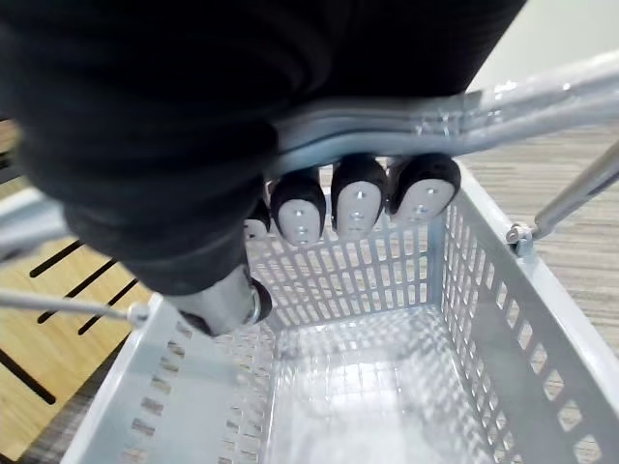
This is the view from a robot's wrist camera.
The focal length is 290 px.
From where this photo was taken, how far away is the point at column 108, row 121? About 0.044 metres.
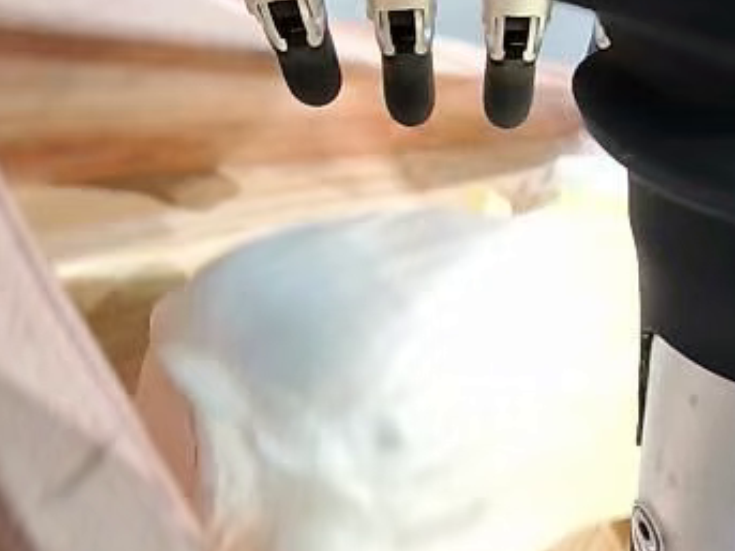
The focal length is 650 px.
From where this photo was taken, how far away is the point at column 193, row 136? About 0.208 metres.
